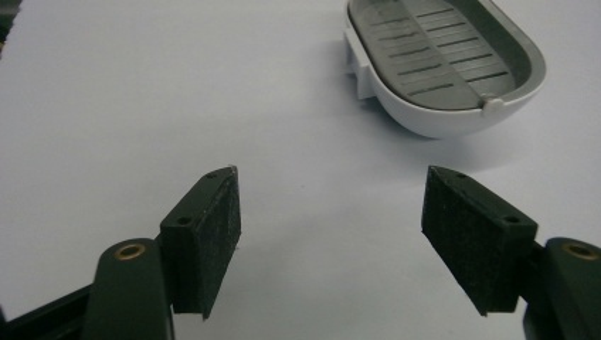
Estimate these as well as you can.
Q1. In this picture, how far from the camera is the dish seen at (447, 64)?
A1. 7.1 inches

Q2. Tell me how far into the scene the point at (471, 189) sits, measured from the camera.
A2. 3.3 inches

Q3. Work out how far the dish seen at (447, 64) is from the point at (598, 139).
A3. 5.2 inches

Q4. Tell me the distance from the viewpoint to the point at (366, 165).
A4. 6.8 inches

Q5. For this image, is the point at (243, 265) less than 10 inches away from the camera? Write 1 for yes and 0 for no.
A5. 1

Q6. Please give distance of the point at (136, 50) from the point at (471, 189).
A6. 8.4 inches

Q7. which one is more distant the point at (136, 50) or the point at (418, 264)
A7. the point at (136, 50)

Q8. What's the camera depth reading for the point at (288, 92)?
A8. 7.8 inches

